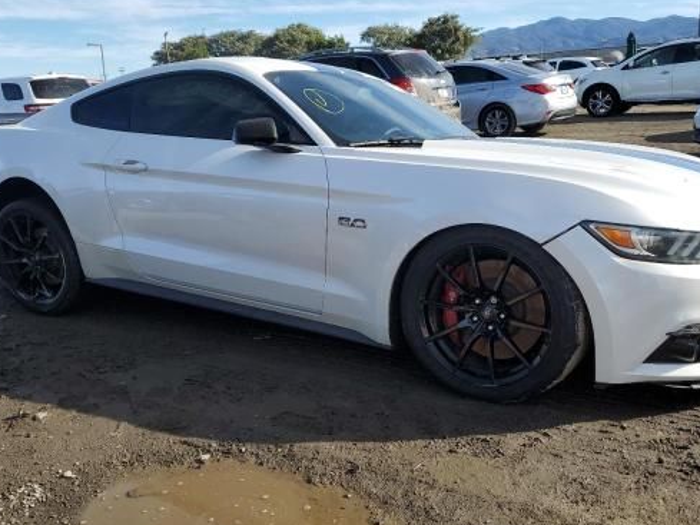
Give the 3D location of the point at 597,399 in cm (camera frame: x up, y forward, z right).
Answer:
(-63, 363, 113)

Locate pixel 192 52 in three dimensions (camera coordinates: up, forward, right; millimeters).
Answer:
(20372, 79075, -15246)

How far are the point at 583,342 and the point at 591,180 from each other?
0.69 meters

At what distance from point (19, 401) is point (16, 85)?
13.6 metres

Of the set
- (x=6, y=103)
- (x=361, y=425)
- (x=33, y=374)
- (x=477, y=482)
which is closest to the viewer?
(x=477, y=482)

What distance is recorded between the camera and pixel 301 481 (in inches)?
120

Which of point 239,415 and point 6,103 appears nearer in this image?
point 239,415

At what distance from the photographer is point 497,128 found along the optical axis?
15550mm

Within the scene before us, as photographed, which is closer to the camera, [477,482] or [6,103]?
[477,482]

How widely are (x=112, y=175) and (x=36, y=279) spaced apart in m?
1.05

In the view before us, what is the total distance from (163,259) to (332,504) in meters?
2.08

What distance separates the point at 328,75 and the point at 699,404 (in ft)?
8.78

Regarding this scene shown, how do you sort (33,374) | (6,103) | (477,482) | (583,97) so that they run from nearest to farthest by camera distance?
(477,482) → (33,374) → (6,103) → (583,97)

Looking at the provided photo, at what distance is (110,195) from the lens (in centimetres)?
465

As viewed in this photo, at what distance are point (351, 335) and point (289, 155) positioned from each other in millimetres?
942

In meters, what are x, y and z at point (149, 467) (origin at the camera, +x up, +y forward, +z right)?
(-0.82, 3.21, -0.80)

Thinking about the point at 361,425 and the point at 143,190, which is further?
the point at 143,190

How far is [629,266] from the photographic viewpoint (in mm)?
3200

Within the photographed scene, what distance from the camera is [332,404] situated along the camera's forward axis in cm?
372

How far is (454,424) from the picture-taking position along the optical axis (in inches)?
135

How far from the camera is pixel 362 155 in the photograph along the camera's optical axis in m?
3.87

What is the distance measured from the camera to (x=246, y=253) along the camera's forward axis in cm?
416

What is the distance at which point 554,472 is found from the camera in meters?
3.01
